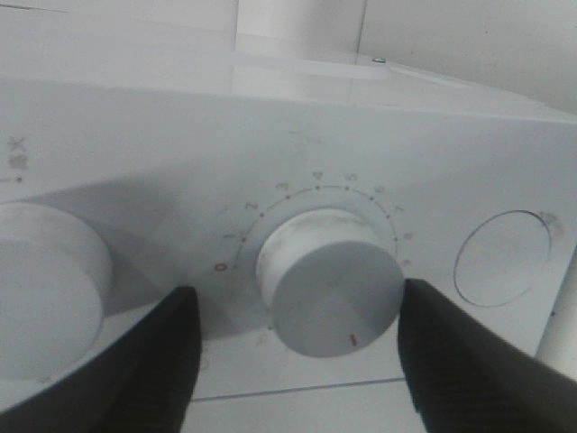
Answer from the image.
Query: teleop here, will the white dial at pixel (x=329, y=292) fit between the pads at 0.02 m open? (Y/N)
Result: N.
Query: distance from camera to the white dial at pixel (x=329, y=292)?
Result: 0.114 m.
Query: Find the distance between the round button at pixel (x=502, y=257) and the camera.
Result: 0.144 m.
